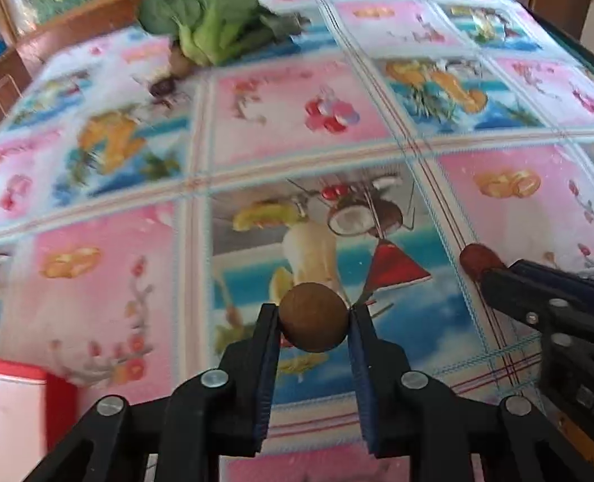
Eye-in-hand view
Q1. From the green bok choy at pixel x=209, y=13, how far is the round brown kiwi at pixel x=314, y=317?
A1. 28.6 cm.

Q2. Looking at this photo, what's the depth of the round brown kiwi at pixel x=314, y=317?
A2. 10.7 cm.

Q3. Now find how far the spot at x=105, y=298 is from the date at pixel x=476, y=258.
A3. 19.1 cm.

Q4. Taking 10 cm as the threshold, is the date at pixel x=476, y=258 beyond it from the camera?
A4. Yes.

